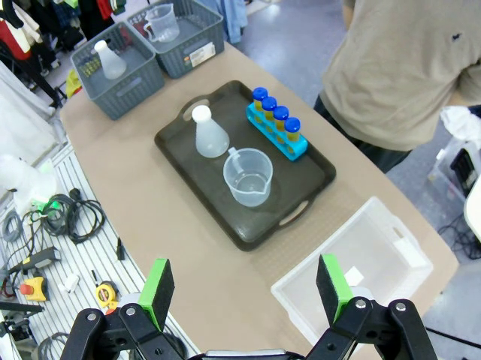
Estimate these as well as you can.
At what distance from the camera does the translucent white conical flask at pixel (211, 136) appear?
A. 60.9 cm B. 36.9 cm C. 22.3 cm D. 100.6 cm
A.
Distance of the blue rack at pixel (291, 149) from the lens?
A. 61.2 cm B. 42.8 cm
A.
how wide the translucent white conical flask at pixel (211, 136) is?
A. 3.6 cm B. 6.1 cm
B.
